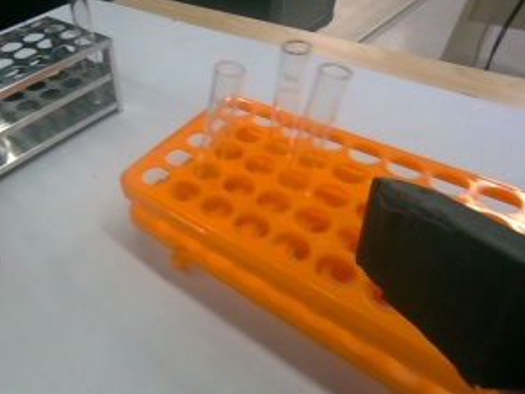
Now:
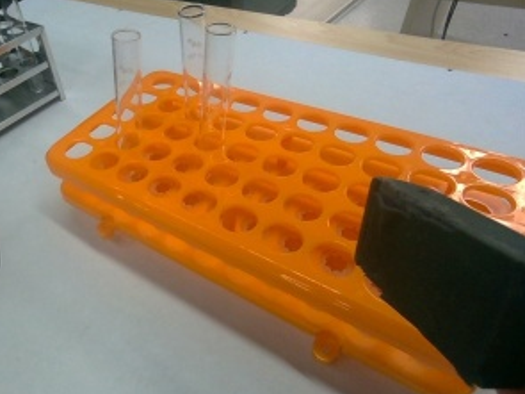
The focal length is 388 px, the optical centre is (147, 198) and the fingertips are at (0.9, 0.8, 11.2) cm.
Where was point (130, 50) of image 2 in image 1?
[233, 84]
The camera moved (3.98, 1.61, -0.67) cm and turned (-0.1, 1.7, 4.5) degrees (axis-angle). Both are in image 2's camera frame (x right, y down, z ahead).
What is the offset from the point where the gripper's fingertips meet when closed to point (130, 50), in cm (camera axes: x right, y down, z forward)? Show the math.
Match in image 1: (233, 84)
Lens distortion: small
Without the rotation = (233, 84) rotated by (0.1, -1.7, -4.5) degrees = (212, 78)
Parallax in x = 212 - 130 = 82 px
Pixels from centre = 212 - 147 = 65 px
Depth = (focal length * move right - pixels from centre * move ahead) / parallax = (388 * 3.98 - 65 * (-0.67)) / 82 = (1544.24 - (-43.55)) / 82 = 1587.79 / 82 = 19.4 cm
Right of the camera = (x - centre x) * depth / focal length = (130 - 147) * 19.4 / 388 = -0.8 cm
Down from the camera = (y - centre y) * depth / focal length = (50 - 198) * 19.4 / 388 = -7.4 cm
Offset = (right, down, depth) - fingertips = (-0.8, -7.4, 19.4) - (0.9, 0.8, 11.2) = (-1.7, -8.2, 8.2) cm
If I closed now, would that point be between the fingertips? no
